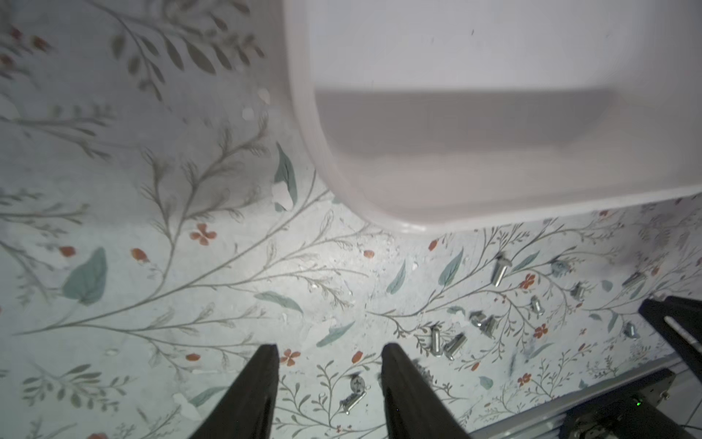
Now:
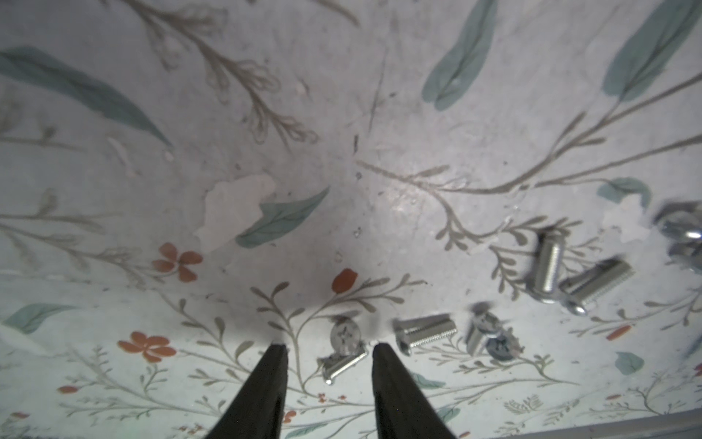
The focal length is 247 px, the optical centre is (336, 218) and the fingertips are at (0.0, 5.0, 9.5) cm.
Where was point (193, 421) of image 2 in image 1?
out of view
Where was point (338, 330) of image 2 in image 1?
[354, 381]
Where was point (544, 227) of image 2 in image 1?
[432, 325]
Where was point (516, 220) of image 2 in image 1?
[421, 324]
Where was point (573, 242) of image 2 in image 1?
[443, 329]
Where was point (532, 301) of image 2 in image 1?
[434, 356]
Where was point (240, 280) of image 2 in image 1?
[313, 362]
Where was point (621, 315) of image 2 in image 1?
[473, 358]
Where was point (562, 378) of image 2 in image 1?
[458, 396]
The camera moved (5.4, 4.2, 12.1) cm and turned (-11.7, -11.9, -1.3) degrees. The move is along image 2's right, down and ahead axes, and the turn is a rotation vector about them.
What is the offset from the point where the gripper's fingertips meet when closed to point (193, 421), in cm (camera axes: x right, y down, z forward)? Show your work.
In image 1: out of view, so can't triangulate
Estimated depth ~ 13.0 cm
Right of the camera ~ -7.5 cm
Down from the camera ~ 10.0 cm
From the fingertips = (right, down, depth) - fingertips = (-7.5, 10.0, 13.0) - (0.0, 5.0, 9.5) = (-7.5, 5.0, 3.5) cm
Between the fingers? no
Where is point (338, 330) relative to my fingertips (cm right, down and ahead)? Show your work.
In image 1: (354, 381)
Lens distortion: small
Without the rotation = (354, 381) rotated by (11.7, 11.9, 1.3) degrees = (400, 321)
Parallax in x = 400 - 338 = 62 px
Pixels from centre = 400 - 336 = 64 px
Depth = (focal length * move right - pixels from centre * move ahead) / parallax = (247 * 5.4 - 64 * 12.1) / 62 = (1333.8 - 774.4) / 62 = 559.4 / 62 = 9.0 cm
Right of the camera ~ 0.1 cm
Down from the camera ~ 3.8 cm
From the fingertips = (right, down, depth) - fingertips = (0.1, 3.8, 9.0) - (0.0, 5.0, 9.5) = (0.1, -1.2, -0.5) cm
Between the fingers? maybe
